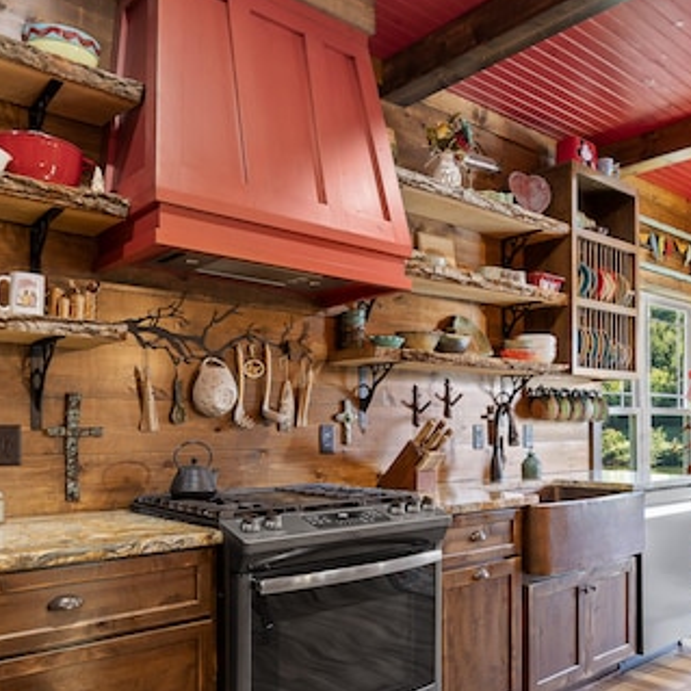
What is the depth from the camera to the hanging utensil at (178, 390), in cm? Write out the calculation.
Edge pixels: (178, 363), (177, 425)
Actual size across the view ≈ 21.4 cm
Apparent size = √((178 - 177)² + (425 - 363)²) = 62 px
Focal length ≈ 730 px
Distance = focal length × actual size / apparent size = 730 × 21.4 / 62 = 252.0 cm
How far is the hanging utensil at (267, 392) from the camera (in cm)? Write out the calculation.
Edge pixels: (265, 343), (274, 424)
Actual size across the view ≈ 30.6 cm
Apparent size = √((274 - 265)² + (424 - 343)²) = 81 px
Distance = focal length × actual size / apparent size = 730 × 30.6 / 81 = 275.8 cm
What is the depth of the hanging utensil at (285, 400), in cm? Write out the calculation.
Edge pixels: (287, 358), (281, 431)
Actual size across the view ≈ 28.5 cm
Apparent size = √((287 - 281)² + (431 - 358)²) = 73 px
Distance = focal length × actual size / apparent size = 730 × 28.5 / 73 = 285.0 cm
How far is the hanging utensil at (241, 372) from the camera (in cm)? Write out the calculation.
Edge pixels: (236, 344), (246, 428)
Actual size across the view ≈ 31.3 cm
Apparent size = √((246 - 236)² + (428 - 344)²) = 85 px
Distance = focal length × actual size / apparent size = 730 × 31.3 / 85 = 268.8 cm
